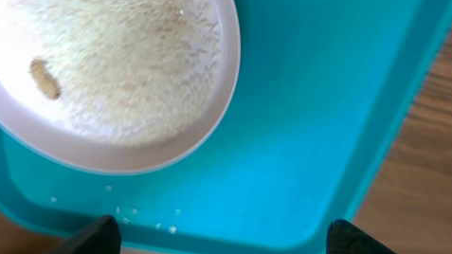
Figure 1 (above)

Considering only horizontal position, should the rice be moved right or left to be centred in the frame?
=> Right
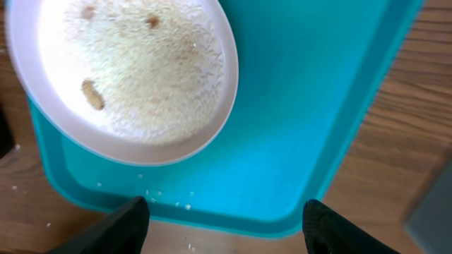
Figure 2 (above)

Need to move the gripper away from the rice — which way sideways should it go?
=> Right
